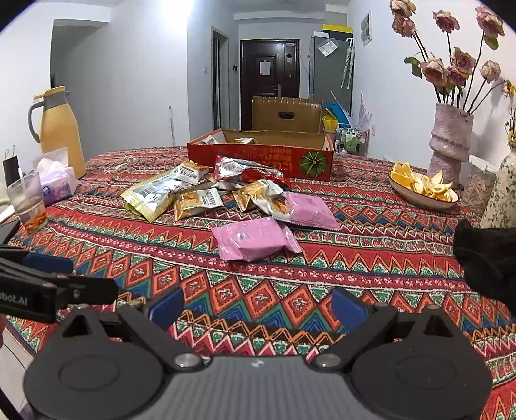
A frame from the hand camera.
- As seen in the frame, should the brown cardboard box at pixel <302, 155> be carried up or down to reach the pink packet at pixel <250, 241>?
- Down.
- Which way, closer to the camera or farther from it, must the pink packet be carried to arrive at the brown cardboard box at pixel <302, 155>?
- Farther.
